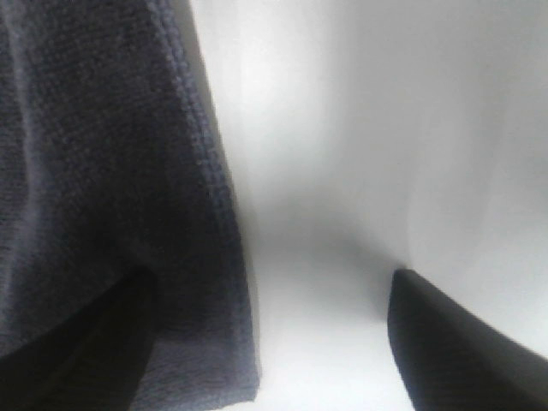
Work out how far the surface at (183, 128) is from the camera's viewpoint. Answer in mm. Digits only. 109
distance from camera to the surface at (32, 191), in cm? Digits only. 10.9
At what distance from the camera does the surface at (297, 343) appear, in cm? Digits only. 14.2
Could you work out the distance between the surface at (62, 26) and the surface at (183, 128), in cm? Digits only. 3.4
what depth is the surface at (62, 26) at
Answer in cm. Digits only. 9.4
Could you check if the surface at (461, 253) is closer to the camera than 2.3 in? No.
